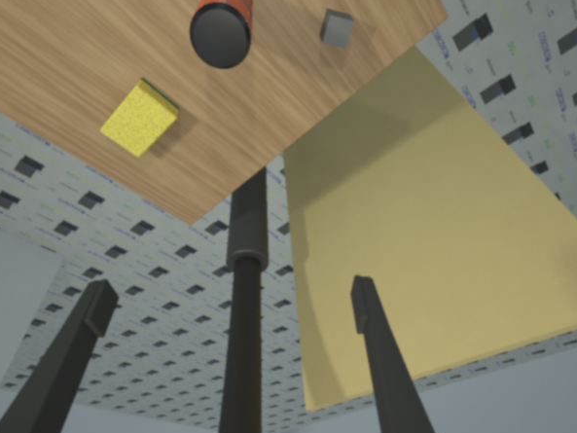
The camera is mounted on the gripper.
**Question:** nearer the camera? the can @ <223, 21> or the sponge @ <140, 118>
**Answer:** Between the can @ <223, 21> and the sponge @ <140, 118>, the one closer to the camera is the can.

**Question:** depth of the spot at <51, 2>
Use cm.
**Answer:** Seen from the camera, the spot at <51, 2> lies at a depth of 38 cm.

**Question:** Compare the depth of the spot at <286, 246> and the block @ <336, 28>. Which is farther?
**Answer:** Comparing the spot at <286, 246> with the block @ <336, 28>, the object at greater depth is the spot at <286, 246>.

